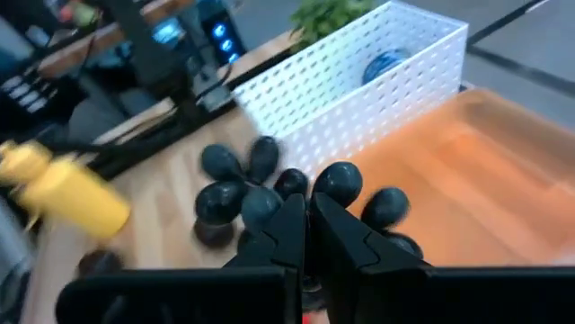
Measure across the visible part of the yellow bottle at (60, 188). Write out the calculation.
True size ≈ 8.4 cm
Opposite edges: (50, 213), (73, 160)
Apparent size = √((73 − 50)² + (213 − 160)²) = 58 px
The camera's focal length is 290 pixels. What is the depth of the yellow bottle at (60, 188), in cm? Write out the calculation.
Depth = focal length × true size ÷ apparent size = 290 × 8.4 ÷ 58 = 42.0 cm
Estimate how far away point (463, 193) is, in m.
0.35
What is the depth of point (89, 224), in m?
0.46
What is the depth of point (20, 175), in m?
0.38
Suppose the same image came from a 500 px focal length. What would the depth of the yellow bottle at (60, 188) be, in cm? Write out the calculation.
Depth = focal length × true size ÷ apparent size = 500 × 8.4 ÷ 58 = 72.4 cm
